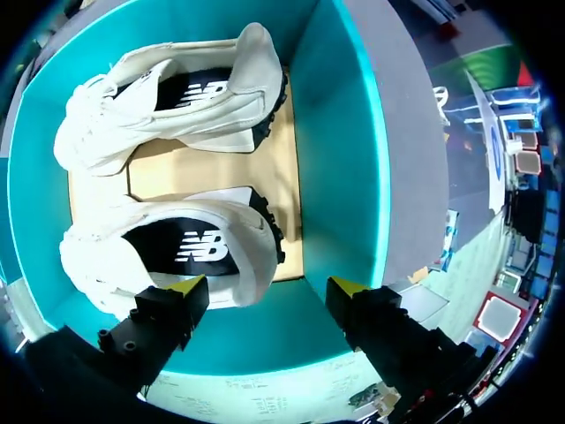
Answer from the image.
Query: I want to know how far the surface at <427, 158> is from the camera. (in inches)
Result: 10.4 inches
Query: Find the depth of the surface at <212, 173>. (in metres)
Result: 0.196 metres
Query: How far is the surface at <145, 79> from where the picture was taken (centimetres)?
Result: 8.6 centimetres
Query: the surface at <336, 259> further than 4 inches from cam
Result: yep
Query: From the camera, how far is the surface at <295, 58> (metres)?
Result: 0.159 metres
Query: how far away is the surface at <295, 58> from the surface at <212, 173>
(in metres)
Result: 0.165 metres
